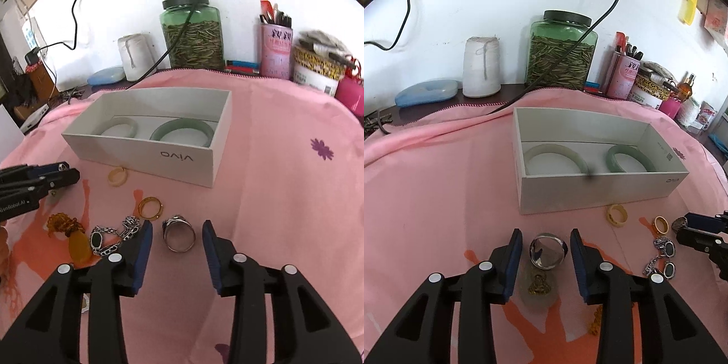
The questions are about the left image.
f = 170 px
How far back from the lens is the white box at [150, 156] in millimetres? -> 143
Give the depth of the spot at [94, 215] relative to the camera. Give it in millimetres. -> 152
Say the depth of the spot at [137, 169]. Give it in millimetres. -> 168
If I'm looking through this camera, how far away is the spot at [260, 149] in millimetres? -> 163
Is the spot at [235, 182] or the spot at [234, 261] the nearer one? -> spot at [234, 261]
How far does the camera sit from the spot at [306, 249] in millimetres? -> 102
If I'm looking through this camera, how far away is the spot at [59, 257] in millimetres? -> 129
